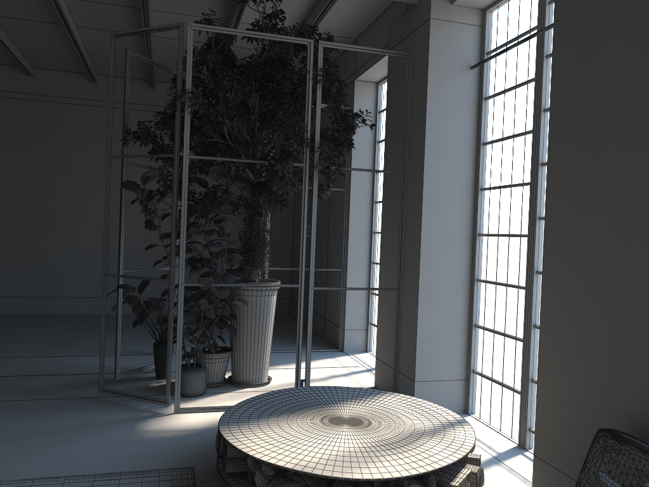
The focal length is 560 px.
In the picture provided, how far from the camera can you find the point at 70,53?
8.91m

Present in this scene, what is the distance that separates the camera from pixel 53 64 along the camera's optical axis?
955 centimetres

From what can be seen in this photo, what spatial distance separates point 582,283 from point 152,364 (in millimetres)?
5118

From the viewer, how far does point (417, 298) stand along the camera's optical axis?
16.8 ft

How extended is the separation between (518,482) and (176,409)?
9.33 ft

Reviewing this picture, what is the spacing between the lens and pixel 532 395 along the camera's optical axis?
4392 millimetres

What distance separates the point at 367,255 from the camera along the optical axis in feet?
25.8

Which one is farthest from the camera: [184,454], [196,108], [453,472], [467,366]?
[467,366]

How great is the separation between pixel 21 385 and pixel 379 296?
3729 mm

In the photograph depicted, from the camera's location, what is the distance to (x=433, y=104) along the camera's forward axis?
5109mm

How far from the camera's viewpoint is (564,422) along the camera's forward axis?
10.6 feet

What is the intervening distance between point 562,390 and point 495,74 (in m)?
2.98

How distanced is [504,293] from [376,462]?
2.23 meters

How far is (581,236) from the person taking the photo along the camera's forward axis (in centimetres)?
314

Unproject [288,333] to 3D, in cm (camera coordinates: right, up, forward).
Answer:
(-59, -145, 912)

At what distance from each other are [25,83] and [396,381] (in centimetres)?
840

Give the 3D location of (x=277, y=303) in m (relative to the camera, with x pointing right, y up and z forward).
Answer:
(-0.92, -1.18, 11.11)

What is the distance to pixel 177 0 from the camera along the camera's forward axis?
6685 mm

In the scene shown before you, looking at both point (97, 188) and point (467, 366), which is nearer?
point (467, 366)

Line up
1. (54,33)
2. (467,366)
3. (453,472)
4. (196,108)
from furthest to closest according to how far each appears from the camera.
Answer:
1. (54,33)
2. (467,366)
3. (196,108)
4. (453,472)

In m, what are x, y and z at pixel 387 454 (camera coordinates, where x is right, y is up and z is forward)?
(0.36, -1.22, 3.24)

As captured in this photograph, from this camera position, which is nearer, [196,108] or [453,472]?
[453,472]

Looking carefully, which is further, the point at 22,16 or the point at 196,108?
the point at 22,16
